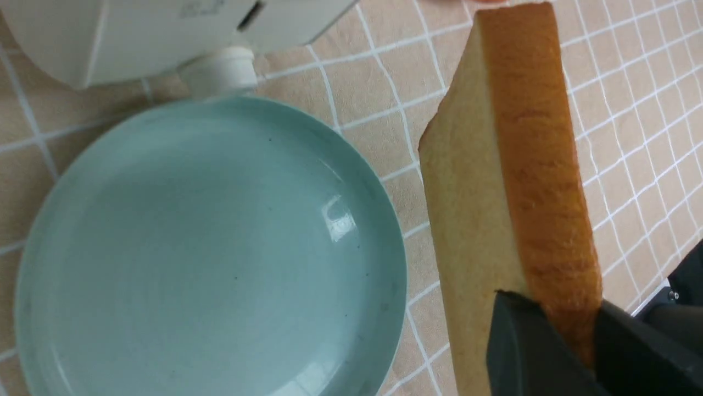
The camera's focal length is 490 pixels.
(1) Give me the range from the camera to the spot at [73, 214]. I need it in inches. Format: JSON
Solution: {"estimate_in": 8.2}
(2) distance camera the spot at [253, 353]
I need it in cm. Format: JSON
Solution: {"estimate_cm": 25.4}
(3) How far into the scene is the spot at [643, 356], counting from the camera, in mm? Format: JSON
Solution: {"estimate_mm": 89}
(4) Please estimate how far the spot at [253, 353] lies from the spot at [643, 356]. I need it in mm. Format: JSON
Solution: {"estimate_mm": 201}
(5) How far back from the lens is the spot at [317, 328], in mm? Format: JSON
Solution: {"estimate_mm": 278}
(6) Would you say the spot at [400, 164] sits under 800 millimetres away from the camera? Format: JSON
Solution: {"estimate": true}
